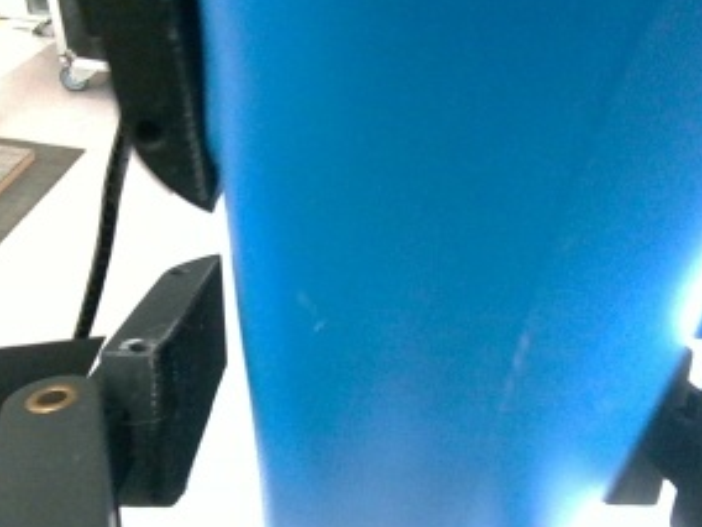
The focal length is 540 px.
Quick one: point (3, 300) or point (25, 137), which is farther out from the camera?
Point (25, 137).
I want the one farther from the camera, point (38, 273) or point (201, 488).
Point (38, 273) is more distant.
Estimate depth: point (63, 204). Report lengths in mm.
1380 millimetres or so.
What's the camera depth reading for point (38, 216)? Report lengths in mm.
1327 millimetres.
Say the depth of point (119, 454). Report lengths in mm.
The depth is 67 millimetres.
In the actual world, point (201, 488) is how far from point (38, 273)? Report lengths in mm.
Looks like 1162 millimetres.
